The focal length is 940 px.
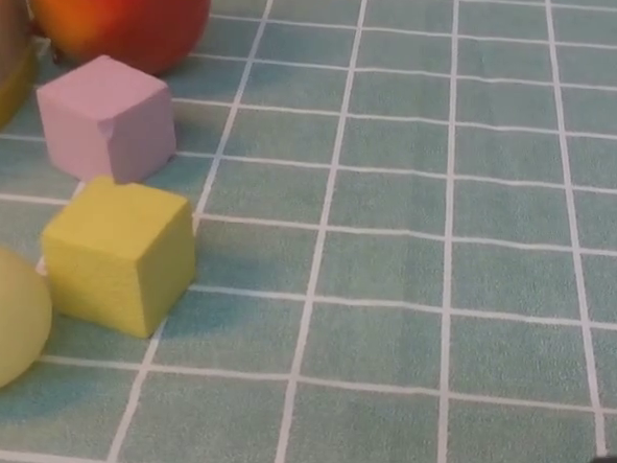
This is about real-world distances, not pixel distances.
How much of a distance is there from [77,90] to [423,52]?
0.17m

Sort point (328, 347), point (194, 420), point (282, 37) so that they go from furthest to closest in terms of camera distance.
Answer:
point (282, 37) > point (328, 347) > point (194, 420)

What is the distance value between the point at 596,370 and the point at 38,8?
271 mm

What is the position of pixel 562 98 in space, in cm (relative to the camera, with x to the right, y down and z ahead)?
(11.5, -6.0, 42.9)

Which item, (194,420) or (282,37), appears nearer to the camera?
(194,420)

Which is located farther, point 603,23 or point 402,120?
point 603,23

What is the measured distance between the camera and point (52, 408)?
0.951 ft

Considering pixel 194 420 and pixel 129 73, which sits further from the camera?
pixel 129 73

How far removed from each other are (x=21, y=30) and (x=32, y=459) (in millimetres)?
210

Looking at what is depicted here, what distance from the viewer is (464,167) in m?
0.39

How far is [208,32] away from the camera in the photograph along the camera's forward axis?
471 millimetres

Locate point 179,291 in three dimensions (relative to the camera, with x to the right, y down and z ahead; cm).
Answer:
(-4.4, 2.0, 32.6)

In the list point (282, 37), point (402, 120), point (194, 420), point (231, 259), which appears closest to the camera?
point (194, 420)

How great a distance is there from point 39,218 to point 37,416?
0.320 feet

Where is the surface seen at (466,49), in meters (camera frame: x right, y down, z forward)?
(0.076, -0.088, 0.462)

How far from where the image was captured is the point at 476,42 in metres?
0.47

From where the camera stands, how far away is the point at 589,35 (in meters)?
0.47

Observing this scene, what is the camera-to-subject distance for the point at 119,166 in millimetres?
364

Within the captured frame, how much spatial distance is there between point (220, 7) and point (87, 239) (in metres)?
0.23

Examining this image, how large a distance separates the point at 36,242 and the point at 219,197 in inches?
2.77

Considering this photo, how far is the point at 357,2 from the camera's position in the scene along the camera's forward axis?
496mm

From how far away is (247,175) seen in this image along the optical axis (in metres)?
0.38

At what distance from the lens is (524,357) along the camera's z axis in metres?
0.31
